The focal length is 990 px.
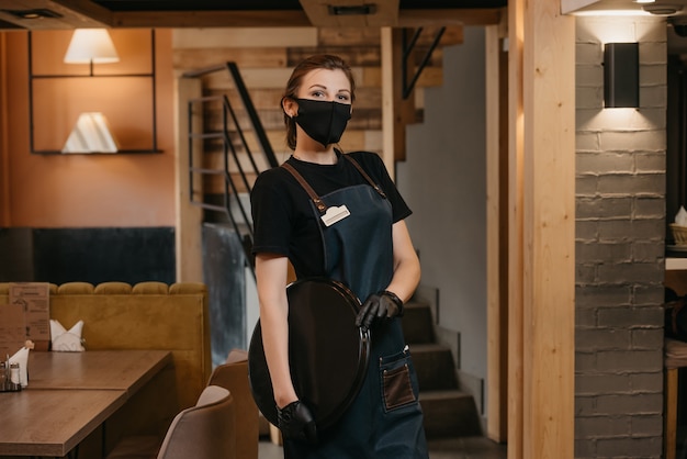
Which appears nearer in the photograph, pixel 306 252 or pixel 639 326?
pixel 306 252

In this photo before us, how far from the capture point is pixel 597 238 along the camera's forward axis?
12.5 ft

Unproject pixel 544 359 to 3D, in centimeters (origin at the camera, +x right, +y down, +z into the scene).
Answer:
(78, 51, 384)

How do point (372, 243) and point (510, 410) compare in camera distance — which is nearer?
point (372, 243)

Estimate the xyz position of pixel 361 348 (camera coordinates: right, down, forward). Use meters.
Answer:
(0.04, 0.27, 2.25)

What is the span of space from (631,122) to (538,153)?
1.28 ft

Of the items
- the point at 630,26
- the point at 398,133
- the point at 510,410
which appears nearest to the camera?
the point at 630,26

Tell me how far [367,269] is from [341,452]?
1.41 feet

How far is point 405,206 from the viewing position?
8.18 feet

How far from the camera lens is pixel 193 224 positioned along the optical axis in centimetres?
717

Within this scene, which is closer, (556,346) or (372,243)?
(372,243)

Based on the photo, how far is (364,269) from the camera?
2.33 m

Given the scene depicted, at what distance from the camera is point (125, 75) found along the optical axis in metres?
7.24

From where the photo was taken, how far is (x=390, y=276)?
240 cm

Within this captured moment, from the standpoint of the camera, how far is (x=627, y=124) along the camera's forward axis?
380 centimetres

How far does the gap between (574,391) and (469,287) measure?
1760 mm

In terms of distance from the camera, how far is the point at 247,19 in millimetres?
5117

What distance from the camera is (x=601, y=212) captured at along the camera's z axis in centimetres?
382

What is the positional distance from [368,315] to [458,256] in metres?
3.56

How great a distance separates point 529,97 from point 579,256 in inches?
25.4

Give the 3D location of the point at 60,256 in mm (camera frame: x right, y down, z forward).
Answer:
(-2091, 199, 7305)

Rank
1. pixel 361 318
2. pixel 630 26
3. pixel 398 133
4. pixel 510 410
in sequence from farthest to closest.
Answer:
pixel 398 133, pixel 510 410, pixel 630 26, pixel 361 318

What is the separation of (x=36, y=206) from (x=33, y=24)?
286cm
